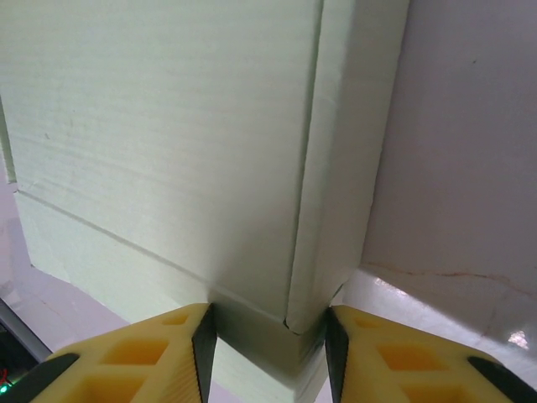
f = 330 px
<question>What would it take, sideways and vertically, for the arm to point at the cream board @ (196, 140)? Reply in plain English.</question>
<answer>Roughly 19 millimeters to the left and 48 millimeters up.</answer>
<question>Project the fingertip-to-cream board vector onto the approach axis: how long is it? Reply in plain English.</question>
<answer>Roughly 13 millimeters.</answer>
